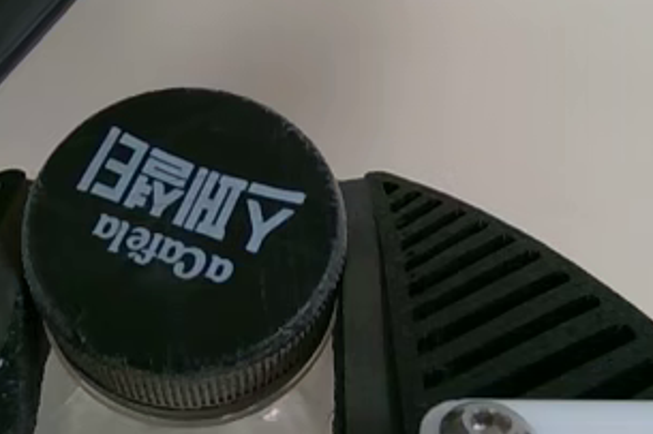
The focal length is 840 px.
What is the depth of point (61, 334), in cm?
9.7
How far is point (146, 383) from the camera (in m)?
0.10
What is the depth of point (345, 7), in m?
0.39
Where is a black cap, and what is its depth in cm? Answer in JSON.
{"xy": [183, 217], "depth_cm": 10.4}
